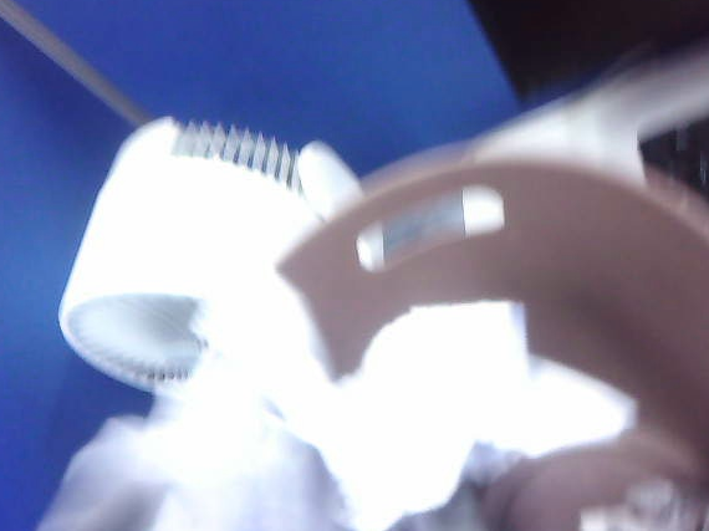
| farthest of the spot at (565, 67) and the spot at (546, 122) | spot at (546, 122) |
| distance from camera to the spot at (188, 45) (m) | 0.503 |
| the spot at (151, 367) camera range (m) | 0.431 |
